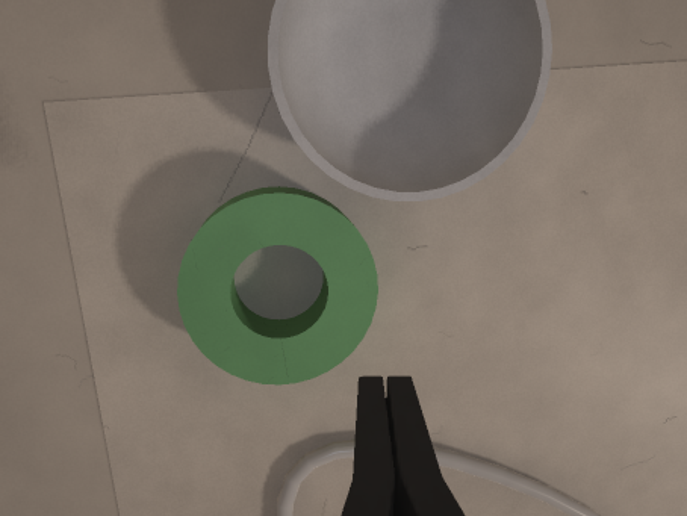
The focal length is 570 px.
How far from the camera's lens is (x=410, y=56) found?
191mm

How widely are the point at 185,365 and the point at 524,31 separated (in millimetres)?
162

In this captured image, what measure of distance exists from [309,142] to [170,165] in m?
0.05

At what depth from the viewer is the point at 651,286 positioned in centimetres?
22.6

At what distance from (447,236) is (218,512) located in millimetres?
139

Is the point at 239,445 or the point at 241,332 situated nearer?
the point at 241,332

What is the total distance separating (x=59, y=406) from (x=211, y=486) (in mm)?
64

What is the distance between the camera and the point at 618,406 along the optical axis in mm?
237

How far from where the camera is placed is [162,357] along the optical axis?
0.21 metres

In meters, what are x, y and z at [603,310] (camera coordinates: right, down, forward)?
(0.102, 0.021, 0.226)

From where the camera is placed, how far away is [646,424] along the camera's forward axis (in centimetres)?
24.0

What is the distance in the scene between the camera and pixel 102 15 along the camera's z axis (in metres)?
0.18

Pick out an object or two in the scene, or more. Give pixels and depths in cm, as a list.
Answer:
- bowl (409, 70): 19.2 cm

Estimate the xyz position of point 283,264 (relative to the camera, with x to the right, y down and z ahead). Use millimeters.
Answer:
(-22, 2, 206)

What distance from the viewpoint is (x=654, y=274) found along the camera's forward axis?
22.5cm

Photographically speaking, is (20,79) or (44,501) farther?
(44,501)

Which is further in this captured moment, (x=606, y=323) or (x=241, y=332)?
(x=606, y=323)

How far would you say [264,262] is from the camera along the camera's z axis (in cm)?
20.5
